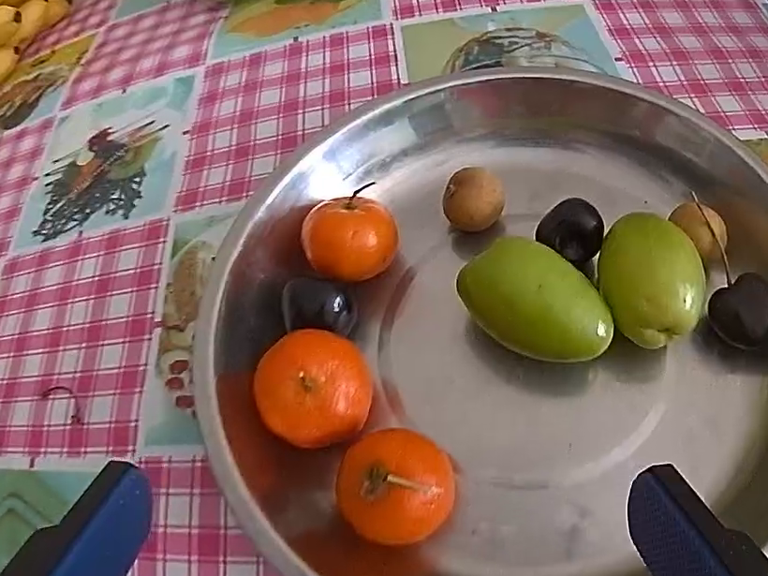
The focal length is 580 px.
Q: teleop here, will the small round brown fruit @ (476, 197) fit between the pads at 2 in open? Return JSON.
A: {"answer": true}
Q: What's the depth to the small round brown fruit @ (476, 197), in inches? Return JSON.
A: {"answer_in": 8.9}
